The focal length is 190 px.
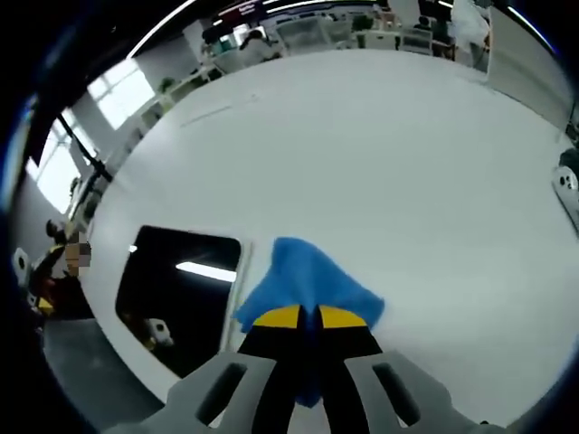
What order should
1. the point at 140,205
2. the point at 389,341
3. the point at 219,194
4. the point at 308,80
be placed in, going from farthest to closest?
the point at 308,80, the point at 140,205, the point at 219,194, the point at 389,341

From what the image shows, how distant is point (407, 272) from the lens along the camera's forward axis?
0.425 feet

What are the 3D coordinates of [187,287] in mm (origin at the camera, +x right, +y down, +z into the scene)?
(-113, 67, 161)

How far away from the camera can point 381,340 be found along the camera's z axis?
109mm

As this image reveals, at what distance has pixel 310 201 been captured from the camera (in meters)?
0.186

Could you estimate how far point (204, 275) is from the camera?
16.4cm

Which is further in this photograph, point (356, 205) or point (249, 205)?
point (249, 205)

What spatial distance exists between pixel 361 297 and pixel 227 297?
0.109 meters

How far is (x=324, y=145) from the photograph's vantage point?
0.749 ft

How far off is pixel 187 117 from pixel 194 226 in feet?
1.717

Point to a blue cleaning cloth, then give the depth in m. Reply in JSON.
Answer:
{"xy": [303, 282], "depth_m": 0.119}

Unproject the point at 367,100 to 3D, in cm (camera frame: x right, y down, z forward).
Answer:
(12.1, -21.4, 27.4)

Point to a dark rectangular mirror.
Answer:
(176,279)

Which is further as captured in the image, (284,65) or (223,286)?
(284,65)

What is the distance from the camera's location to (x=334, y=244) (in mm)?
157

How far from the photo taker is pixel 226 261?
166 mm

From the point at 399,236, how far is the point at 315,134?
0.583 feet

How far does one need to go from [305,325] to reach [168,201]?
28.5 centimetres

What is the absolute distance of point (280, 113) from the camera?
30.7 cm
